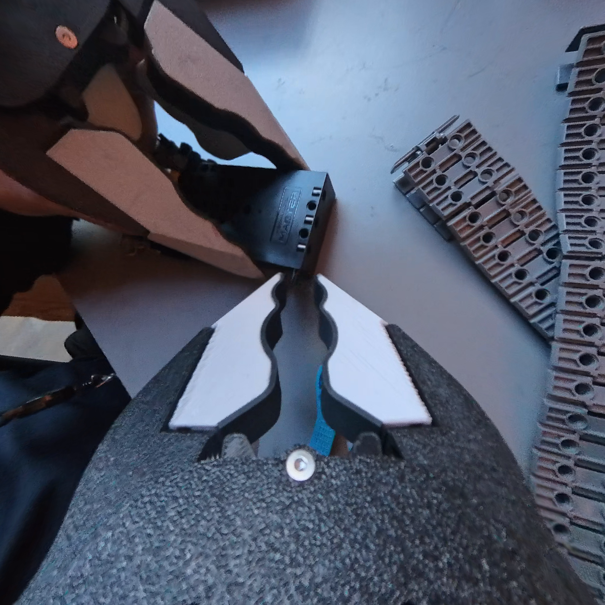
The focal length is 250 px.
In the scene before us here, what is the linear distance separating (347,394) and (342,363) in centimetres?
1.1

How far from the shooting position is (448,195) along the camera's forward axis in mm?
127

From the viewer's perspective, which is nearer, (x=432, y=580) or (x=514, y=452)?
(x=432, y=580)

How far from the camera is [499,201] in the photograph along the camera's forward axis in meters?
0.122

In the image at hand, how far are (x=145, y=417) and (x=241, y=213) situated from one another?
0.124 meters

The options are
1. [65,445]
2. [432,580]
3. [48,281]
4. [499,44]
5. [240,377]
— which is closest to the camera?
[432,580]

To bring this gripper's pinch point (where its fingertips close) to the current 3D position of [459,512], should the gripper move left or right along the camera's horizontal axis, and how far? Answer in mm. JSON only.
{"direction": "right", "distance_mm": 28}

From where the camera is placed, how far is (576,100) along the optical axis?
121 mm

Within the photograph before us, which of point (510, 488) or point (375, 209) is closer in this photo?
point (510, 488)

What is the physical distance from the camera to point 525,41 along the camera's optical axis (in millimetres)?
140

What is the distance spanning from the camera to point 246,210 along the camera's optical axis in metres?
0.154

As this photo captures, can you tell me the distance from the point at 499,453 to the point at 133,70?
201mm

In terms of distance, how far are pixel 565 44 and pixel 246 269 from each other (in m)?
0.207

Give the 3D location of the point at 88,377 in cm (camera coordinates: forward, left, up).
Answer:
(24.4, 20.6, -7.2)

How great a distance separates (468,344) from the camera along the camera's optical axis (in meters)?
0.132

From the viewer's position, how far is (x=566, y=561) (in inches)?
1.70

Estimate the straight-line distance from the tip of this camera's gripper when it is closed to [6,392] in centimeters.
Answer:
25.5

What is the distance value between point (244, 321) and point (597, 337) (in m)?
0.144

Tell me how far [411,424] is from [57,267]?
0.312 meters

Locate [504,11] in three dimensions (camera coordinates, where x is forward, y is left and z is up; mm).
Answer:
(145, -116, 167)

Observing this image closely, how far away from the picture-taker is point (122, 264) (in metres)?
0.215

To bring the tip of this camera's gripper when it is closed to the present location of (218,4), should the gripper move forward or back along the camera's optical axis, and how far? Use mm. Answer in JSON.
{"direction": "forward", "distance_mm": 62}

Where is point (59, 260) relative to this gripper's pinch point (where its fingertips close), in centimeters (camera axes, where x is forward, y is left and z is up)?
(7.8, 22.0, 2.4)

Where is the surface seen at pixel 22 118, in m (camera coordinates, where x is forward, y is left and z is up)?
(0.089, 0.098, 0.064)

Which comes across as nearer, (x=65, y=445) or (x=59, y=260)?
(x=65, y=445)

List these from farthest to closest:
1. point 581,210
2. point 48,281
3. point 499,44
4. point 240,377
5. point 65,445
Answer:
point 48,281
point 65,445
point 499,44
point 581,210
point 240,377

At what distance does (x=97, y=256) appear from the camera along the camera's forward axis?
0.738 ft
